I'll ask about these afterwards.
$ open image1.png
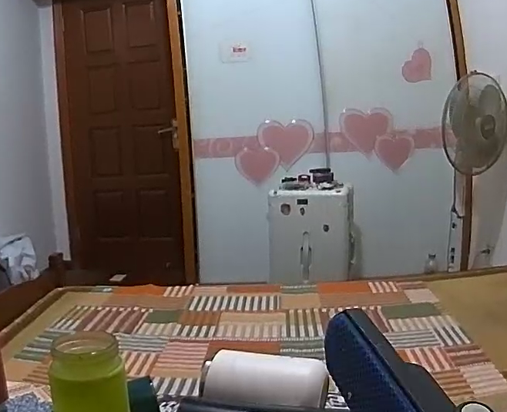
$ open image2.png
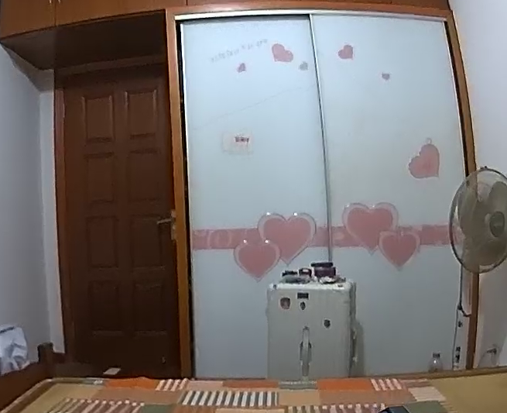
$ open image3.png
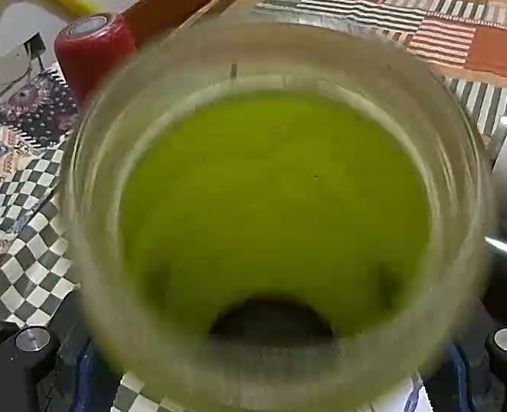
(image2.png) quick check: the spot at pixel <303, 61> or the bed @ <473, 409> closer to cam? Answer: the bed @ <473, 409>
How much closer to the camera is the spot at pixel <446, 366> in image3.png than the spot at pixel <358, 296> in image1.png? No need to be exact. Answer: 1.4 meters
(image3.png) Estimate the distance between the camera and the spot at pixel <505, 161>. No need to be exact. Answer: 0.2 meters
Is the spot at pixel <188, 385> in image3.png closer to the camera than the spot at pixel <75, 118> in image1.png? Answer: yes
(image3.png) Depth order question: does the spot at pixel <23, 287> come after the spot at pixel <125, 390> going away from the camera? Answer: yes
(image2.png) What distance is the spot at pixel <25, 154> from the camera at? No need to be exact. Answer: 2.7 meters
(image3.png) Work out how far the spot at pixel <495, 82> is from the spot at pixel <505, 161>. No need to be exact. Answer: 0.5 meters
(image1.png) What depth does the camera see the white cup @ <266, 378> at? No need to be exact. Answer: 0.5 meters
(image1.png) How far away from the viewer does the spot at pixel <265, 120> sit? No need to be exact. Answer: 2.4 meters
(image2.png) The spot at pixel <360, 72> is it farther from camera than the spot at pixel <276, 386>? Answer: yes
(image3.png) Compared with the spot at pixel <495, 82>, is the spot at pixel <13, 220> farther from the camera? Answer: no
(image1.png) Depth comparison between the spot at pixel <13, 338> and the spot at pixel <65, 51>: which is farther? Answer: the spot at pixel <65, 51>
